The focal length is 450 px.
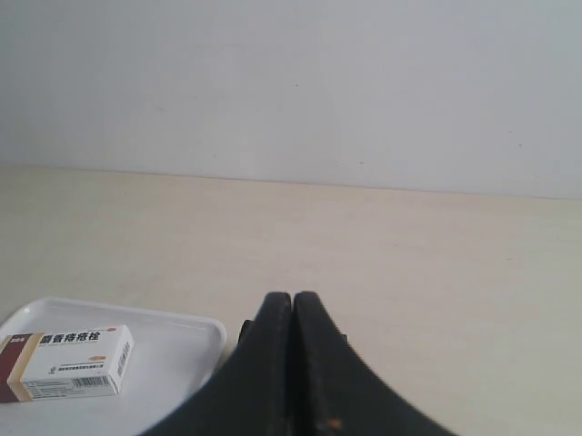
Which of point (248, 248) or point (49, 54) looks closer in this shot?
point (248, 248)

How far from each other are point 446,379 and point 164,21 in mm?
565

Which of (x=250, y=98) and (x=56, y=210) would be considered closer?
(x=250, y=98)

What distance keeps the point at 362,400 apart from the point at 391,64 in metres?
0.562

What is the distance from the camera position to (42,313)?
52.9 cm

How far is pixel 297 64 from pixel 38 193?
19.99 inches

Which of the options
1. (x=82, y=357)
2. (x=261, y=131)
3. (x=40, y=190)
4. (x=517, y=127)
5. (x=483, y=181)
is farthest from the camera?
(x=40, y=190)

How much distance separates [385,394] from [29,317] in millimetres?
563

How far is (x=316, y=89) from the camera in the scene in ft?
2.057

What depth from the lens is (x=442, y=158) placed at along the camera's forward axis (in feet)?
2.088

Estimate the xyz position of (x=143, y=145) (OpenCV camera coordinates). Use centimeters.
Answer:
(-25.2, -9.4, 77.5)

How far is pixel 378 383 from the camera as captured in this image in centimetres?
7.6

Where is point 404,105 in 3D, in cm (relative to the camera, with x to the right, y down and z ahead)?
(15.4, -12.8, 60.7)

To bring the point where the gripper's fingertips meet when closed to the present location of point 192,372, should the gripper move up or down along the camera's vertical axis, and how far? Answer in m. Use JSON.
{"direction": "down", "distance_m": 0.135}

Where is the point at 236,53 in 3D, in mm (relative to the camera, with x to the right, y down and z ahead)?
(-74, -206, 628)

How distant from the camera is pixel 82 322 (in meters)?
0.512

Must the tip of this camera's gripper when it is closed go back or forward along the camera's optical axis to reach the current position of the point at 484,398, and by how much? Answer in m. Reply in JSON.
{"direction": "forward", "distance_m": 0.271}

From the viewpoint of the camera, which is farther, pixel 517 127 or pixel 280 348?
pixel 517 127

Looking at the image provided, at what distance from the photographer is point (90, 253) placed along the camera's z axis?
620mm

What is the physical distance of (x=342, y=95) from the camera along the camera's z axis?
62.2 centimetres

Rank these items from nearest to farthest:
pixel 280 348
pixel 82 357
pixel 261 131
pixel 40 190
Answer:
pixel 280 348
pixel 82 357
pixel 261 131
pixel 40 190

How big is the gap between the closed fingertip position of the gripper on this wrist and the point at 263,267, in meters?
0.447

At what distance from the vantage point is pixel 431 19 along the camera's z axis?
1.755 feet

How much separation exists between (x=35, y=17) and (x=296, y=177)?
0.464 meters

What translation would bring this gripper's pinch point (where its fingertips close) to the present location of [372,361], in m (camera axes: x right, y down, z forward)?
(0.078, 0.121, 0.313)

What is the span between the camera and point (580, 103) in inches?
21.45

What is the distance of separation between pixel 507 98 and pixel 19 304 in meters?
0.651
